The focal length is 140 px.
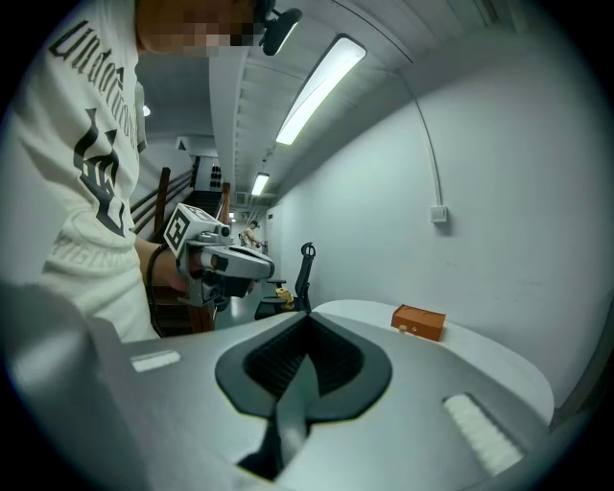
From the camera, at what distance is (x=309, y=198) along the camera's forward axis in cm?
210.9

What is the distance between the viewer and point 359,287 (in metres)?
1.210

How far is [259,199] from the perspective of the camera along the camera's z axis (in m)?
4.276

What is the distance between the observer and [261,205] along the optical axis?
4694 millimetres

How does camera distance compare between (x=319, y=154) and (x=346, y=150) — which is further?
(x=319, y=154)

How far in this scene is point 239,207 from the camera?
4.747 m

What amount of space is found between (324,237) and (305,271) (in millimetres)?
492

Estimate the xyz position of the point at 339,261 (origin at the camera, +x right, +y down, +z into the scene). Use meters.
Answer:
(0.313, 0.202, 1.481)

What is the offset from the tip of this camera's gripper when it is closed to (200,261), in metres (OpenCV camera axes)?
(-0.170, -0.022, 0.095)

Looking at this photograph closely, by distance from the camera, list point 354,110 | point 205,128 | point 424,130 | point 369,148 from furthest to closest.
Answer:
point 205,128
point 354,110
point 369,148
point 424,130

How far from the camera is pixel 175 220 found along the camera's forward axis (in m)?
0.192

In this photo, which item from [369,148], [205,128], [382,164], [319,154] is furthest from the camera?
[205,128]

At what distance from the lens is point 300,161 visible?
2.432 m

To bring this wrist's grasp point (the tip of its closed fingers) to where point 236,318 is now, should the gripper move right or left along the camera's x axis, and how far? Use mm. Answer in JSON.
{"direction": "left", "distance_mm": 1100}

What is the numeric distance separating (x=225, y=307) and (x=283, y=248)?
5.450 feet

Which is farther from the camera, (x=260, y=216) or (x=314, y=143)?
(x=260, y=216)

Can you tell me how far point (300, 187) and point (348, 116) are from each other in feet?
4.439

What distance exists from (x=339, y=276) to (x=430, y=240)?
93.9cm

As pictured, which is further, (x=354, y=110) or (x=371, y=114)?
(x=354, y=110)

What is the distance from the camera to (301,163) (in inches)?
93.91

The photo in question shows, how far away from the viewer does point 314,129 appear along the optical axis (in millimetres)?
1633

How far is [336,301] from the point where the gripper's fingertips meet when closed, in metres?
1.001

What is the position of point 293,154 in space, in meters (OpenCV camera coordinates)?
(-0.275, -1.497, 2.256)

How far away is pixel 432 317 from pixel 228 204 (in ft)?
11.359

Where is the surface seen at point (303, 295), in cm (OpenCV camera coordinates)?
(-5.7, 56.2, 145.1)

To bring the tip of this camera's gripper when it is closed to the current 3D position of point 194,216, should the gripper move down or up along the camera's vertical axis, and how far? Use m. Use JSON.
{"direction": "up", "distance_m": 0.096}

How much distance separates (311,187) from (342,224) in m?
0.949
